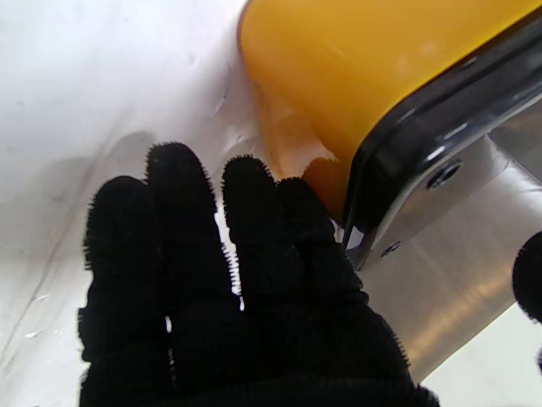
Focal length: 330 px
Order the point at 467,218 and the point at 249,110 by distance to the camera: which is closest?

the point at 249,110

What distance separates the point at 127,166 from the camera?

about 128 mm

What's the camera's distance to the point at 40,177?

about 111 mm

